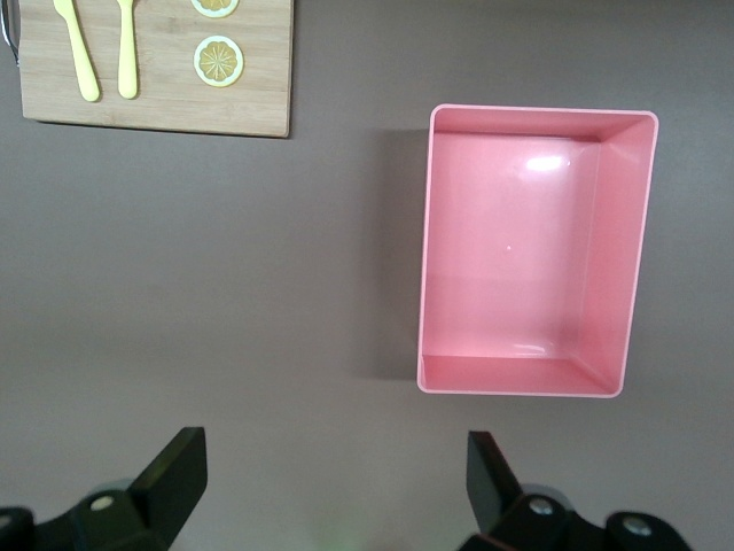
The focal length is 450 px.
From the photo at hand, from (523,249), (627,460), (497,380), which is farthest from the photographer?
(627,460)

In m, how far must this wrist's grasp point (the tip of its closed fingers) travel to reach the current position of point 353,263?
0.43

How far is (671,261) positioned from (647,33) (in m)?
0.29

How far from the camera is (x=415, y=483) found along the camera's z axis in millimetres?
642

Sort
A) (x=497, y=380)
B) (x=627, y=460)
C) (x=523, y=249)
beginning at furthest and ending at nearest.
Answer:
(x=627, y=460)
(x=523, y=249)
(x=497, y=380)

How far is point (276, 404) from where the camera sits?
62.6 cm

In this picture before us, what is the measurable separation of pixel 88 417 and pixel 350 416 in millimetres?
377

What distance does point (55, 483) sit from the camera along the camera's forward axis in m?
0.65

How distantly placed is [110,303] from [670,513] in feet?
2.79

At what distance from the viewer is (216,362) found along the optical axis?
2.023 feet

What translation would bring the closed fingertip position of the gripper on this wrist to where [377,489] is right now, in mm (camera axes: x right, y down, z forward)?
(22, 250, 481)

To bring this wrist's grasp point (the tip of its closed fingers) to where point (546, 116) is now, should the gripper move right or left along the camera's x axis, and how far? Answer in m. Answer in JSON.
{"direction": "right", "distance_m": 0.203}

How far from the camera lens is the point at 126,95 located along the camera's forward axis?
544 millimetres

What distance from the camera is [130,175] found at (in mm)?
576

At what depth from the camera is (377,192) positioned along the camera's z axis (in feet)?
1.89

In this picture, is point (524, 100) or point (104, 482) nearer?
point (524, 100)

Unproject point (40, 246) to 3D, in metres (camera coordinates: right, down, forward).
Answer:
(-0.444, -0.042, 0.592)

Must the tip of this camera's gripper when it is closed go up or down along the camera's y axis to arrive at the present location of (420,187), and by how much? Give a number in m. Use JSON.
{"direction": "up", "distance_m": 0.176}

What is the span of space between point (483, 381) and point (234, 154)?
1.389 feet

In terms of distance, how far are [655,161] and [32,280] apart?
2.760ft

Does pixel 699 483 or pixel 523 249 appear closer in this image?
pixel 523 249

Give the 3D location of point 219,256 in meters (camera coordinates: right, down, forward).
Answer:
(-0.201, -0.028, 0.593)

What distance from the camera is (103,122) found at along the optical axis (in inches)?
21.75

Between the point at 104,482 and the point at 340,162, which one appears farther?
the point at 104,482

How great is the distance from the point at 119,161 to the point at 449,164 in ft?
1.40

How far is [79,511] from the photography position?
0.10 metres

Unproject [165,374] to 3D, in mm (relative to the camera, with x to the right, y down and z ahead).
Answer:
(-287, 137, 620)
